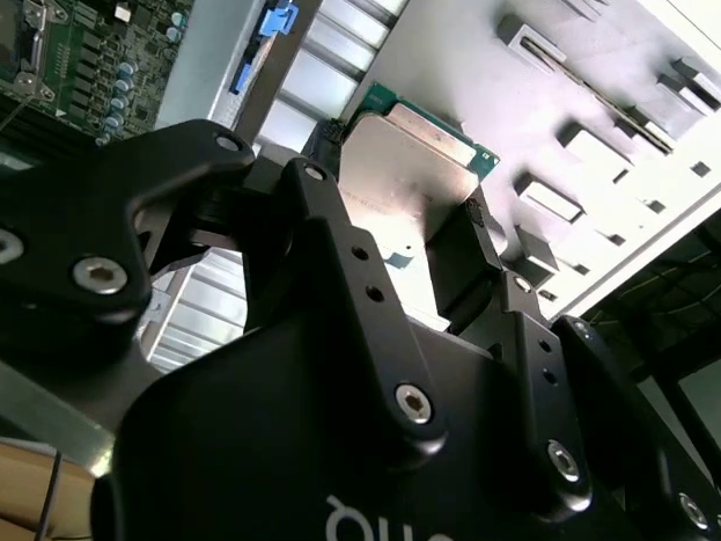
- viewer distance to the cpu at (412, 167): 143 millimeters.
- estimated depth of the surface at (469, 445): 76 millimeters.
- distance from the surface at (483, 280) to the cpu at (412, 167): 41 millimeters.
- which farther the surface at (676, 305) or the surface at (560, 311): The surface at (676, 305).
- the surface at (380, 204) camera range: 152 millimeters.
- est. distance the surface at (560, 311) to the surface at (380, 204): 360 millimeters.
